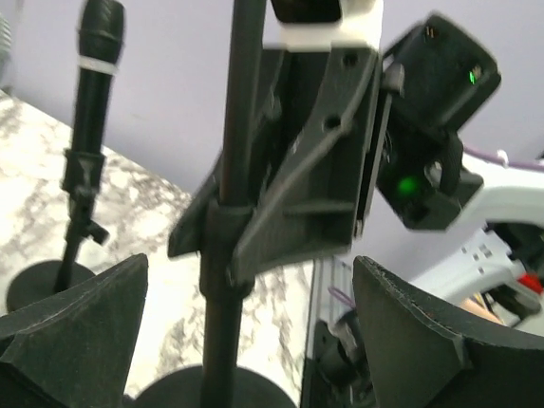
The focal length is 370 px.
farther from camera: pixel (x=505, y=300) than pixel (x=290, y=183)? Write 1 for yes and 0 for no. 1
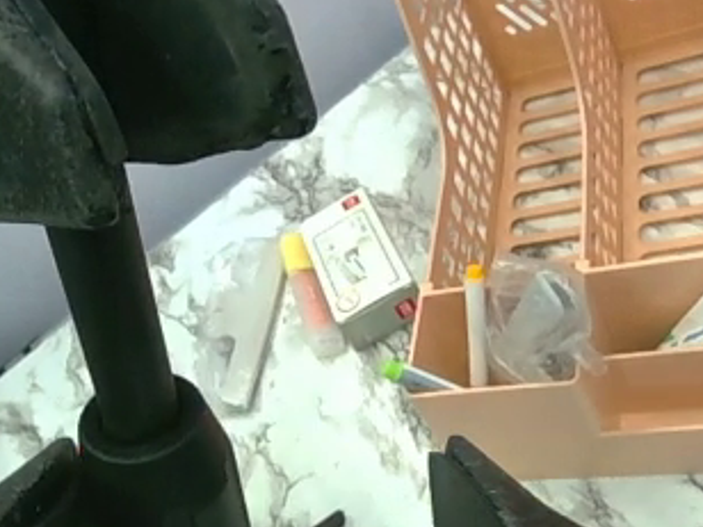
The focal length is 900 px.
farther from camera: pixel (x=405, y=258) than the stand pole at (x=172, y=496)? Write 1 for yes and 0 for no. 1
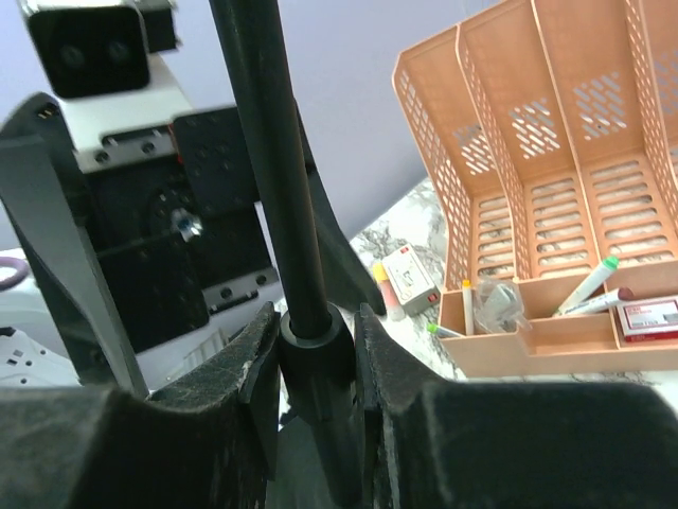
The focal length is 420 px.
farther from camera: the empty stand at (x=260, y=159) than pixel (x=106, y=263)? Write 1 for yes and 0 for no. 0
